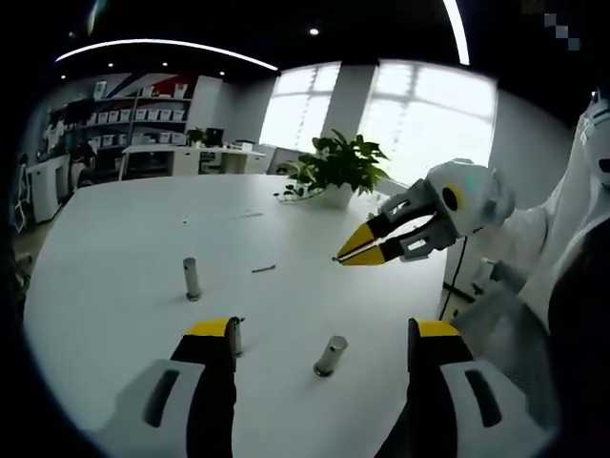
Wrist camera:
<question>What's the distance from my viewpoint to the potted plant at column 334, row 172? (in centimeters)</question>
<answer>Roughly 86.8cm</answer>
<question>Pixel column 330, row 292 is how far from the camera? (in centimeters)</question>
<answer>Roughly 36.9cm</answer>
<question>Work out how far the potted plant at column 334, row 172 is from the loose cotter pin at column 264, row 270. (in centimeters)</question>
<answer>Roughly 62.3cm</answer>
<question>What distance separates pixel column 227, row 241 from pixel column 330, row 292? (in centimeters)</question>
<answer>Roughly 25.7cm</answer>
